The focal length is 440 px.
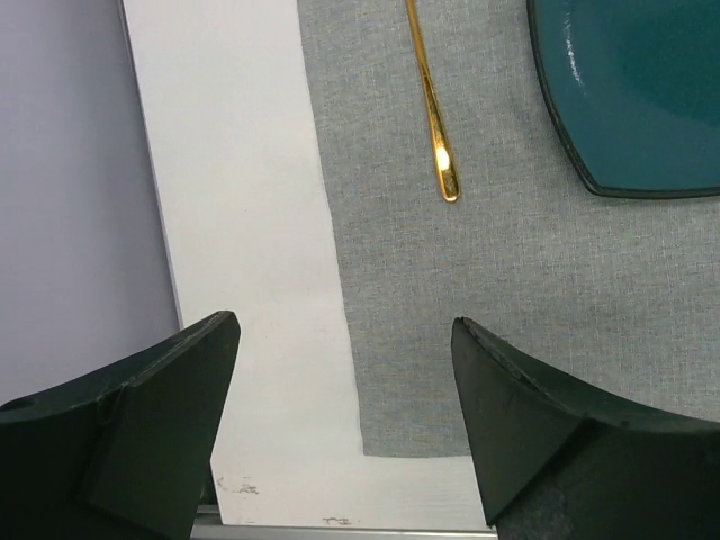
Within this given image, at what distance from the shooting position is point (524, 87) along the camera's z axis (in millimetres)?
246

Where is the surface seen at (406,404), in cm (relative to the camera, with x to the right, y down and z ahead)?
(3.1, 8.3, 28.3)

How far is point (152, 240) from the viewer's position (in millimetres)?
334

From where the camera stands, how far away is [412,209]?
0.888 ft

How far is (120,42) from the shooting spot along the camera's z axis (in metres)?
0.329

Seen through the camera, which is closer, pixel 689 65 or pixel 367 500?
pixel 689 65

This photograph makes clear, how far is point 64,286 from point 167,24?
197 mm

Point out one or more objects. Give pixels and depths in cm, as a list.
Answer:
- spoon handle (433,125): 26.2 cm

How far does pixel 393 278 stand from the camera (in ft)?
0.912

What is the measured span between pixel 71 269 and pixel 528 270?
30.3 cm

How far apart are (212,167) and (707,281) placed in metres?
0.306

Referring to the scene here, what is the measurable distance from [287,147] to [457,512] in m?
0.259

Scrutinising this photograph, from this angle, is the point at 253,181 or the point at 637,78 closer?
the point at 637,78

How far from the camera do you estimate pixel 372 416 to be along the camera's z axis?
0.290 metres

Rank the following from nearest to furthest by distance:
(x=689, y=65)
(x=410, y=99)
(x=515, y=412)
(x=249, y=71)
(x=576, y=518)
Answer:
(x=576, y=518) < (x=515, y=412) < (x=689, y=65) < (x=410, y=99) < (x=249, y=71)

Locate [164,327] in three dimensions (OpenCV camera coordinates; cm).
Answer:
(-14.8, 4.1, 33.9)

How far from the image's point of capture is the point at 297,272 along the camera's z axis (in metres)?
0.297

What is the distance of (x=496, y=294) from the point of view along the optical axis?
26.0 cm
